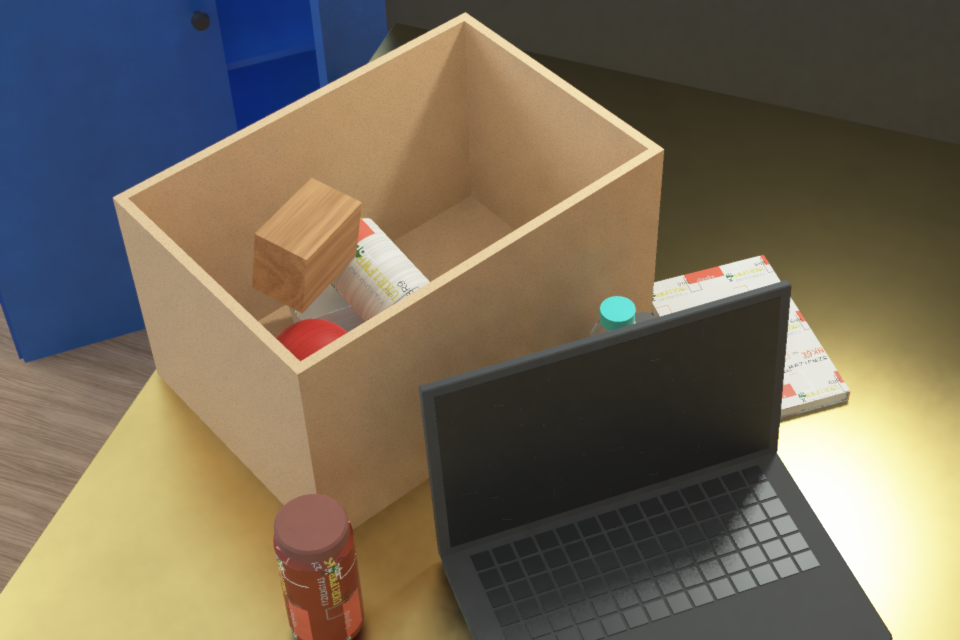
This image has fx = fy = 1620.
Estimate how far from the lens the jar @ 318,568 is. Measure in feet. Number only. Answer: 4.0
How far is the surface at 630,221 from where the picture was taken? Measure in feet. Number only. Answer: 4.6
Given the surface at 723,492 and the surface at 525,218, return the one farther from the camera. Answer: surface at 525,218
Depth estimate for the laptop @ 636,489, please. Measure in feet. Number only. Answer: 4.5
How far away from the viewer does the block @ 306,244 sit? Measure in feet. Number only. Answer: 4.4
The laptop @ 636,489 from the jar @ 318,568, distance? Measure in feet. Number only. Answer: 1.0
